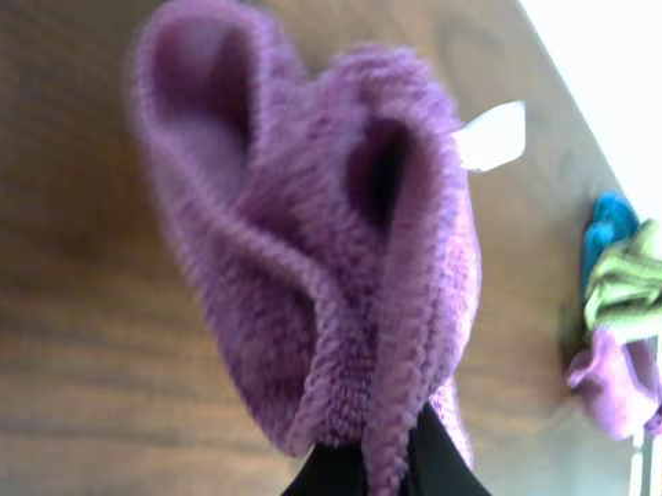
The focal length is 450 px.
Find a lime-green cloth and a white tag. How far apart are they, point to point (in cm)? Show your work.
Lime-green cloth: at (643, 295), depth ≈ 47.9 cm
White tag: at (490, 139), depth ≈ 32.2 cm
Gap across the image ≈ 24.3 cm
Depth gap = 47.9 - 32.2 = 15.7 cm
Total distance = √(gap across the image² + depth gap²) = √(24.3² + 15.7²) = 28.9 cm
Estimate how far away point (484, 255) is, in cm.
31.9
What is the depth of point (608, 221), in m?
0.53
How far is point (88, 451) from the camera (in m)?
0.12
